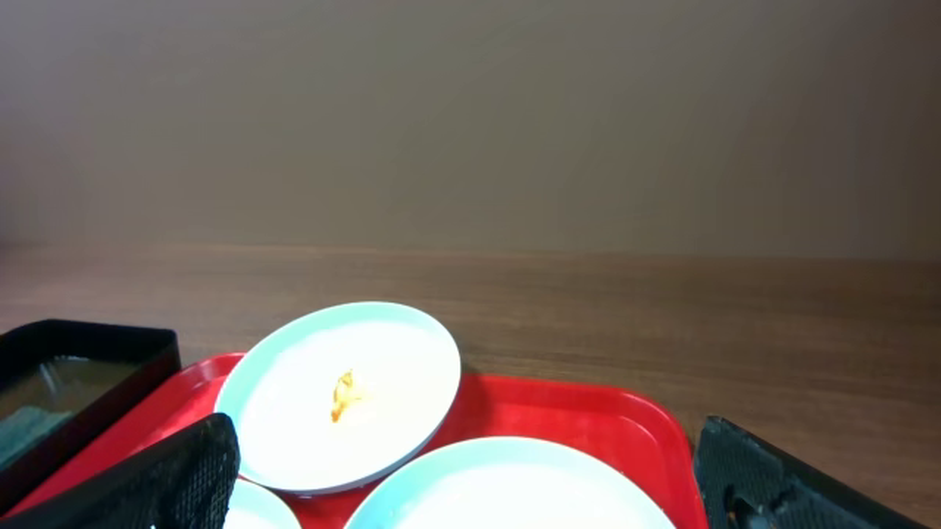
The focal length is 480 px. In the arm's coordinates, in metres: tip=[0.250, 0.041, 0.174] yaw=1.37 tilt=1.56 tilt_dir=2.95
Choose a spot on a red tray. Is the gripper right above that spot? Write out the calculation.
Red tray: pixel (599, 419)
Where the gripper would land: below the image
Gap right in the image ~ 0.084 m
Gap up in the image ~ 0.195 m
Image right, in the arm's axes = (cos(yaw), sin(yaw)) = (cos(1.37), sin(1.37)) = (0.199, 0.980)
Image up, in the arm's axes = (-sin(yaw), cos(yaw)) = (-0.980, 0.199)
Move = gap right * image right + gap up * image up = 0.084 * (0.199, 0.980) + 0.195 * (-0.980, 0.199) = (-0.174, 0.121) m
Target = tip + move = (0.250, 0.041) + (-0.174, 0.121) = (0.076, 0.162) m
Length of the move = sqrt((-0.174)**2 + 0.121**2) = 0.212 m
Lined up (within 0.02 m)? 0.212 >= 0.02, so no
